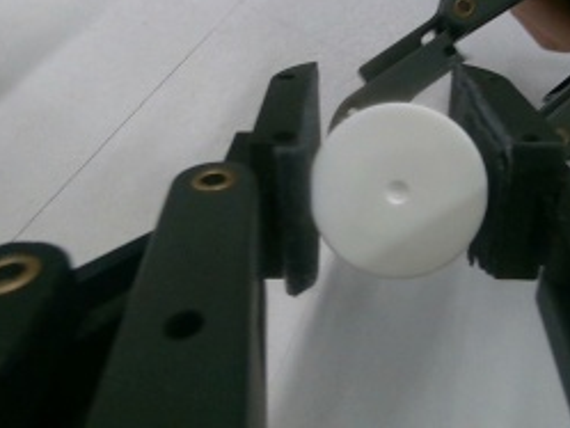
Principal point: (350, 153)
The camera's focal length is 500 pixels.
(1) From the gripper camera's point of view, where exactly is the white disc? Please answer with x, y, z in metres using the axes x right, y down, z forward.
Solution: (0.008, 0.002, 0.085)
